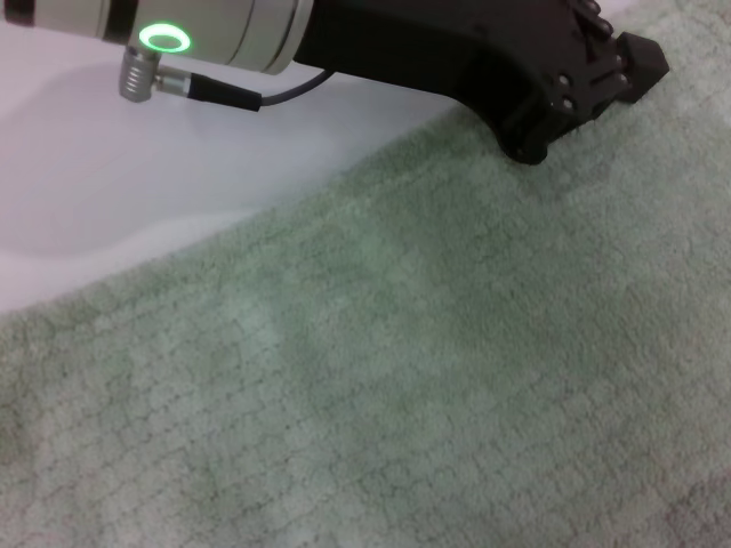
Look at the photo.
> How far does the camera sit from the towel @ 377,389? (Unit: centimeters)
22.7
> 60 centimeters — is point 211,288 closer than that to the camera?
yes
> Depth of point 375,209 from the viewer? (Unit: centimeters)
25.8
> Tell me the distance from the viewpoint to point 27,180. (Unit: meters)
0.284
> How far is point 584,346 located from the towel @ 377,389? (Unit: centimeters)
7.0
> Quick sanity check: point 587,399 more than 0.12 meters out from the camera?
yes
